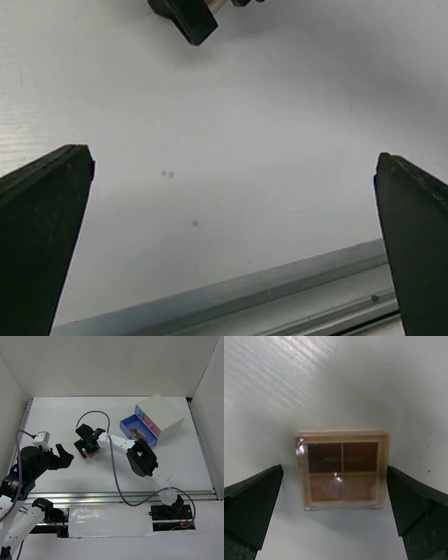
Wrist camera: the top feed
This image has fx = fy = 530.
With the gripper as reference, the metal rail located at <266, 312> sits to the right.
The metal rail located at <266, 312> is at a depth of 392 millimetres.
